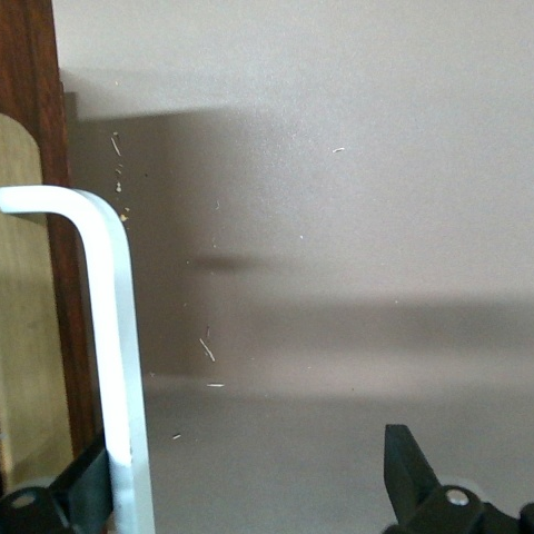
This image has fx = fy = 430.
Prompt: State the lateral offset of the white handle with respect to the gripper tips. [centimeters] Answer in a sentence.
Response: The arm's lateral step to align the jaws with the white handle is 4.2cm to the left.

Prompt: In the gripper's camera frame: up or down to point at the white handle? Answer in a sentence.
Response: Seen from the hand camera, aiming at the white handle calls for a shift up.

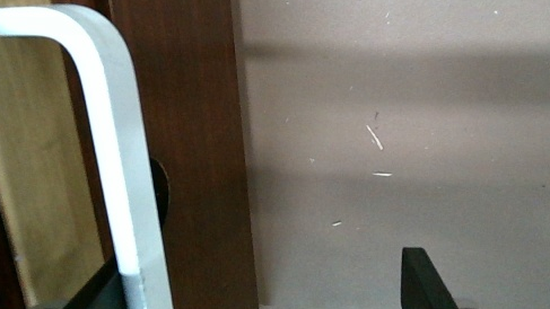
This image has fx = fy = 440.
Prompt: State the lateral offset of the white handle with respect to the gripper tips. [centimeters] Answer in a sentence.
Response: The arm's lateral step to align the jaws with the white handle is 4.3cm to the left.

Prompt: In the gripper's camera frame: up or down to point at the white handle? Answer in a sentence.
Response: Seen from the hand camera, aiming at the white handle calls for a shift up.

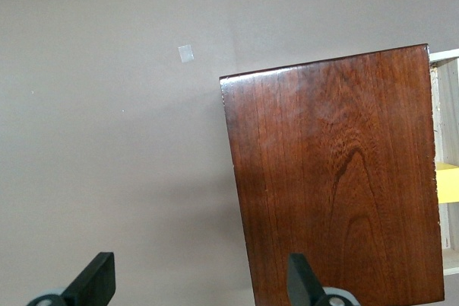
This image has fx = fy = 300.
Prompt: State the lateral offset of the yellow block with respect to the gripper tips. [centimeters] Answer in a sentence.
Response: The arm's lateral step to align the jaws with the yellow block is 33.2cm to the right.

